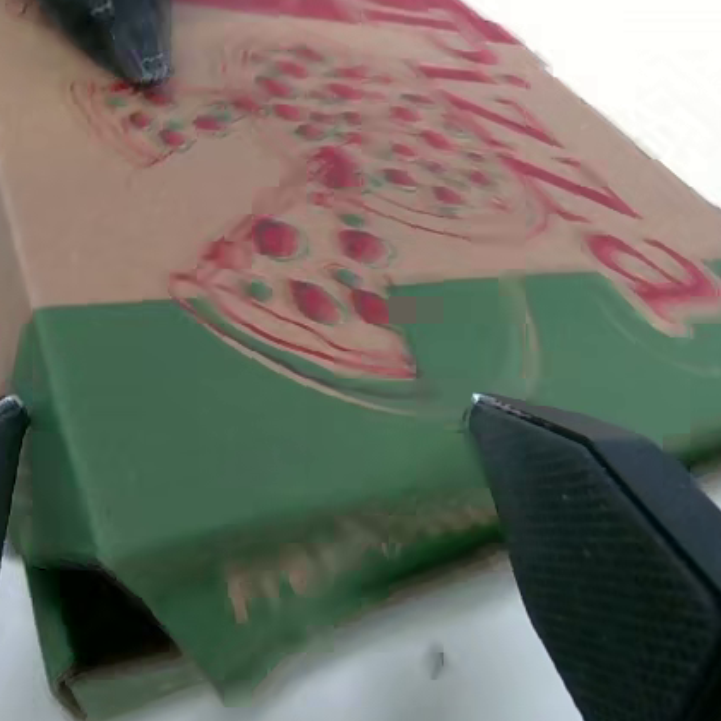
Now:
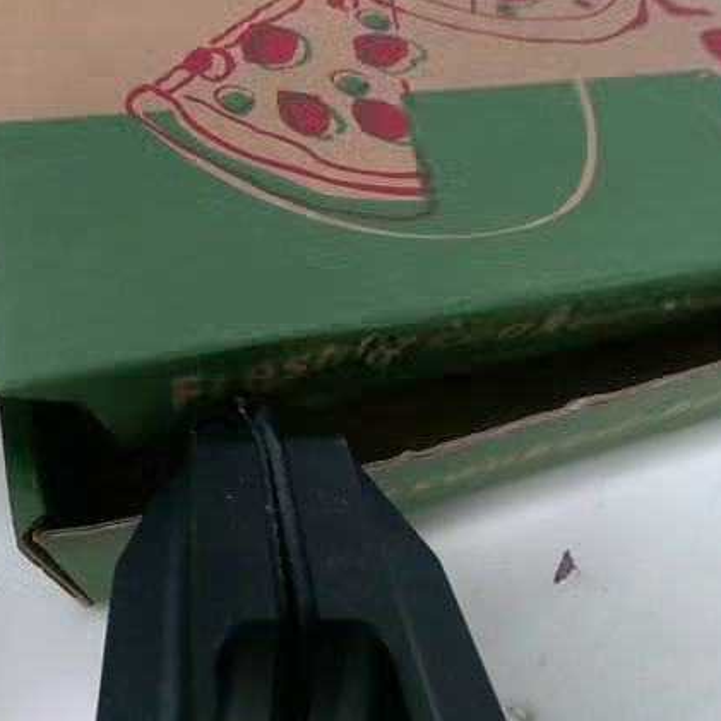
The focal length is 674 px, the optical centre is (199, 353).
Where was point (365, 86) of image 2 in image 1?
[356, 278]
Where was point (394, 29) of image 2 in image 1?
[368, 227]
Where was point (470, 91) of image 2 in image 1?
[434, 283]
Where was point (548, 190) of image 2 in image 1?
[506, 372]
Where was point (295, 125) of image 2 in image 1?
[308, 313]
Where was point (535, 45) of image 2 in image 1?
[474, 243]
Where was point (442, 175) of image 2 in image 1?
[425, 358]
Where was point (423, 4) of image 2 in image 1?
[385, 204]
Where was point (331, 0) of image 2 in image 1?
[315, 199]
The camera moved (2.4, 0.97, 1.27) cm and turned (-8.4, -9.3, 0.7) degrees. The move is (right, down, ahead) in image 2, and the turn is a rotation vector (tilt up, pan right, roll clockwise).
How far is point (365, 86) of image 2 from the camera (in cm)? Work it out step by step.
Same point in image 1: (356, 278)
Lens distortion: small
Without the rotation = (356, 278) rotated by (8.4, 9.3, -0.7) degrees = (482, 166)
Parallax in x = 482 - 365 = 117 px
Pixels from centre = 482 - 199 = 283 px
Depth = (focal length · move right - pixels from centre · move ahead) / parallax = (674 · 2.4 - 283 · 1.27) / 117 = (1617.6 - 359.41) / 117 = 1258.19 / 117 = 10.8 cm
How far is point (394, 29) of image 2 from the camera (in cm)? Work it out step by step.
Same point in image 1: (368, 227)
Lens distortion: small
Without the rotation = (368, 227) rotated by (8.4, 9.3, -0.7) degrees = (498, 107)
Parallax in x = 498 - 394 = 104 px
Pixels from centre = 498 - 199 = 299 px
Depth = (focal length · move right - pixels from centre · move ahead) / parallax = (674 · 2.4 - 299 · 1.27) / 104 = (1617.6 - 379.73) / 104 = 1237.87 / 104 = 11.9 cm
